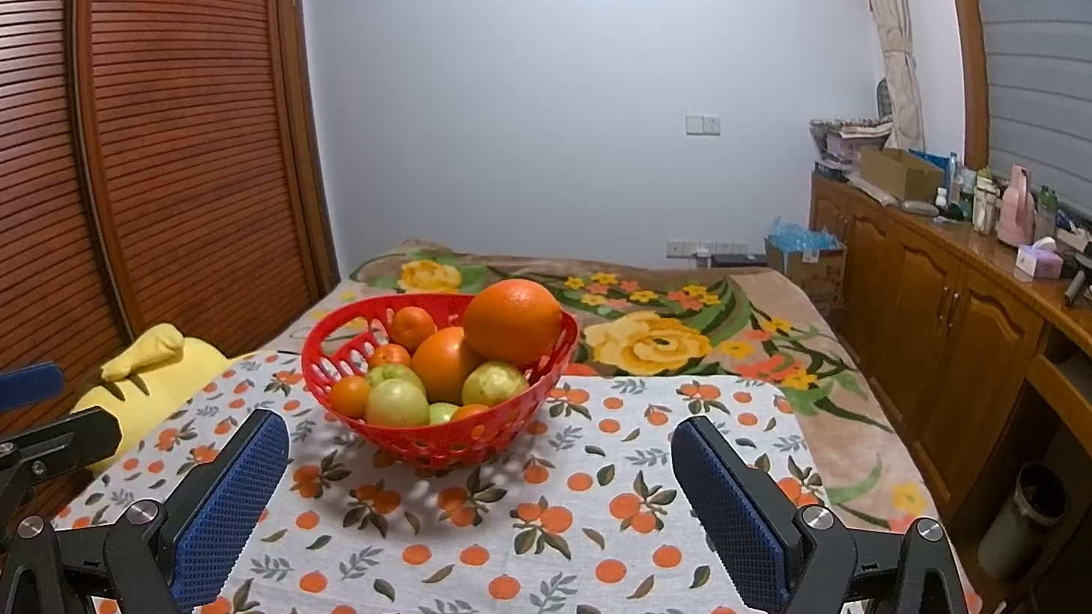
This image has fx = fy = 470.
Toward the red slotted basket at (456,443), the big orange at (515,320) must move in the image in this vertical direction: down.
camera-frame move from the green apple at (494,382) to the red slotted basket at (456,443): 1.1 inches left, 1.3 inches down and 2.0 inches back
